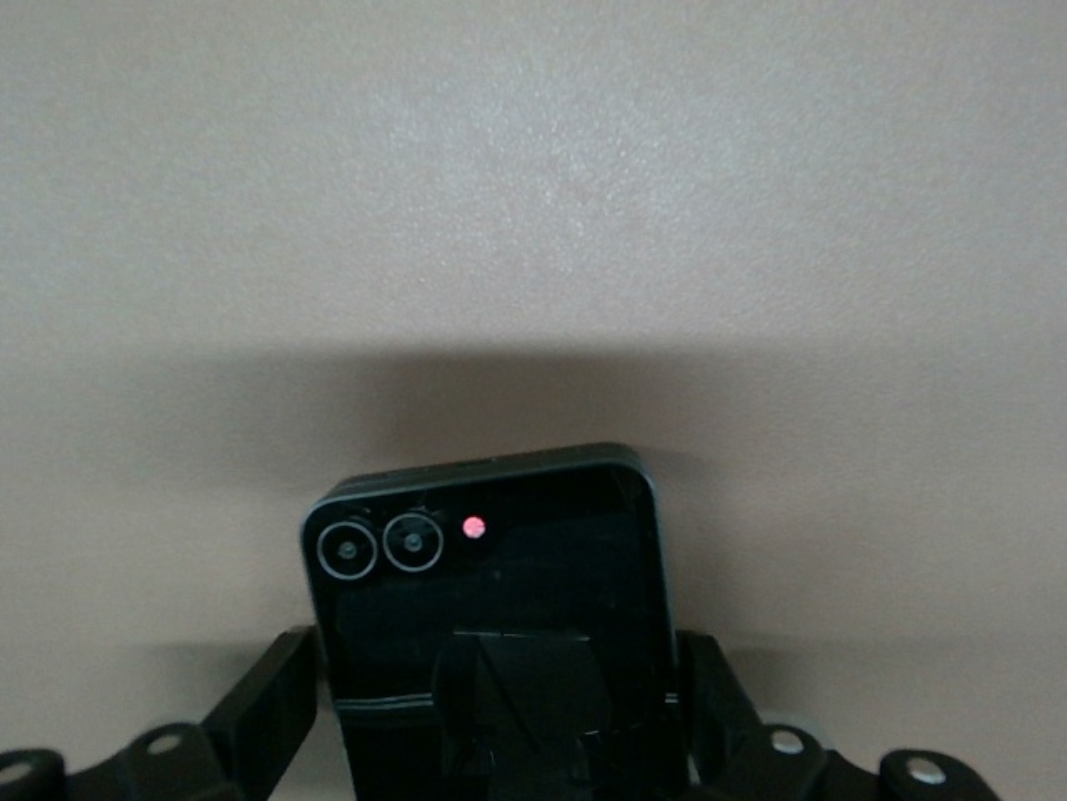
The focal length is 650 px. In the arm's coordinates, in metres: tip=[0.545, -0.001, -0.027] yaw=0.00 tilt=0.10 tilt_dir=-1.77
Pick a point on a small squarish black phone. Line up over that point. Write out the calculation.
Small squarish black phone: pixel (494, 611)
Going straight down, the gripper lands at: (498, 652)
Gap right in the image ~ 0.003 m
Gap up in the image ~ 0.029 m
Image right, in the arm's axes = (cos(yaw), sin(yaw)) = (cos(0.00), sin(0.00)) = (1.000, 0.000)
Image up, in the arm's axes = (-sin(yaw), cos(yaw)) = (0.000, 1.000)
Move = gap right * image right + gap up * image up = 0.003 * (1.000, 0.000) + 0.029 * (0.000, 1.000) = (0.003, 0.029) m
Goal = tip + move = (0.545, -0.001) + (0.003, 0.029) = (0.548, 0.028) m
Distance to move = sqrt(0.003**2 + 0.029**2) = 0.029 m
Lined up before moving (within 0.02 m)? 0.029 >= 0.02, so no
